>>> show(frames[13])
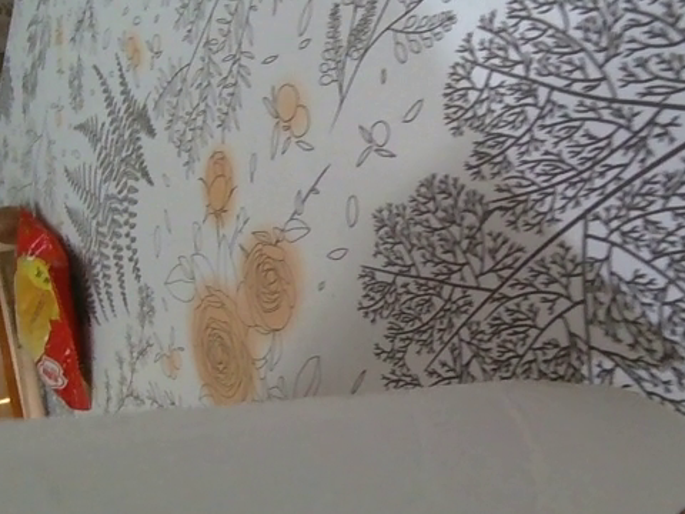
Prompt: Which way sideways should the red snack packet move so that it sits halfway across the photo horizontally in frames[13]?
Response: Right

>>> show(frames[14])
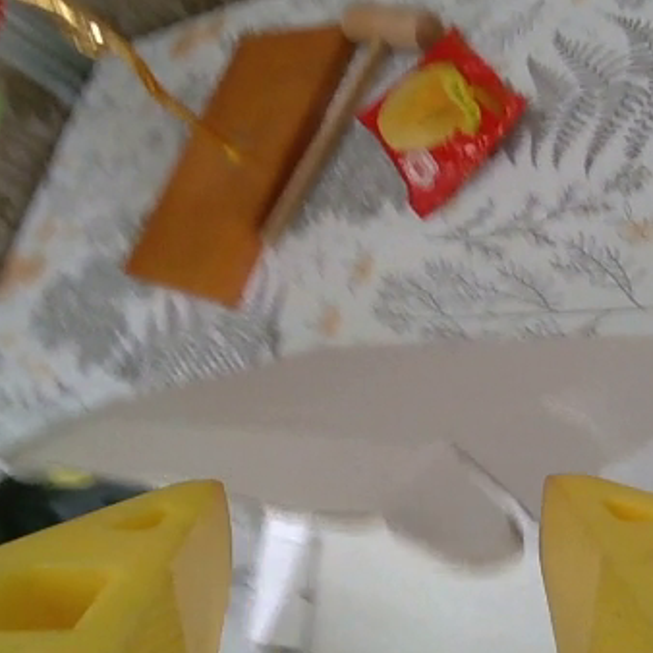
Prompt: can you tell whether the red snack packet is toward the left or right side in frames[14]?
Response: Right

